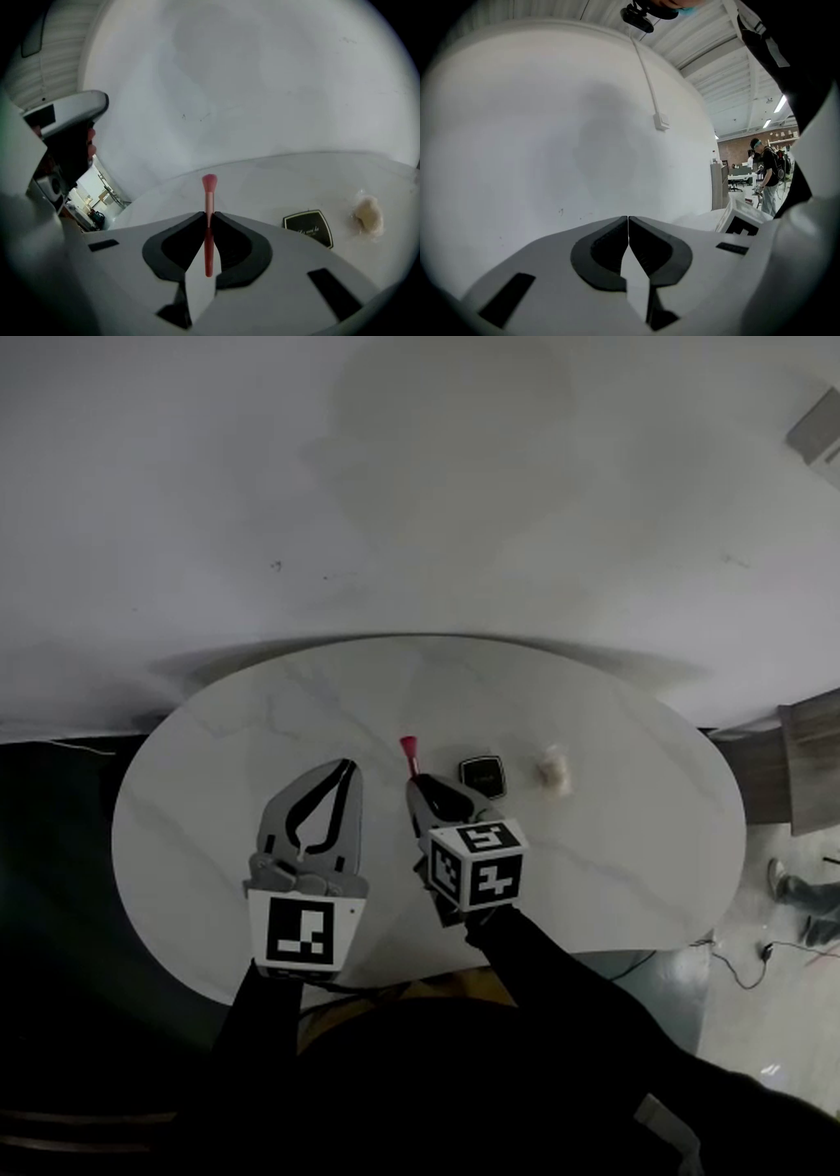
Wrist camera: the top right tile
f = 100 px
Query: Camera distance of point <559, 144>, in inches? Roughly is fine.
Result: Depth: 11 inches.
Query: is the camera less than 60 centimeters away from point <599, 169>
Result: Yes.
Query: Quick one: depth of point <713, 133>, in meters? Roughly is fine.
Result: 1.52 meters.
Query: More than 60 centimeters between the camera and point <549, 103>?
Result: No.
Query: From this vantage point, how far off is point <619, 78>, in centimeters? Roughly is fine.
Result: It's roughly 43 centimeters from the lens.
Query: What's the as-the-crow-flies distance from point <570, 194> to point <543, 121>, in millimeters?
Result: That's roughly 262 millimeters.
